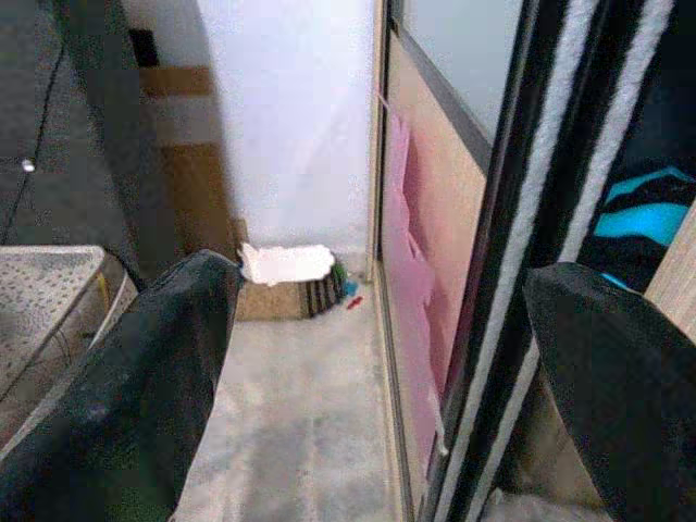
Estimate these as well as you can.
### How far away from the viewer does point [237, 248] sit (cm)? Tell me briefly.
Estimated at 124.5 cm.

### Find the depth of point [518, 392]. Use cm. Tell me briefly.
33.9 cm, roughly.

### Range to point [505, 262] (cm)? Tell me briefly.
It's roughly 28.1 cm from the lens.

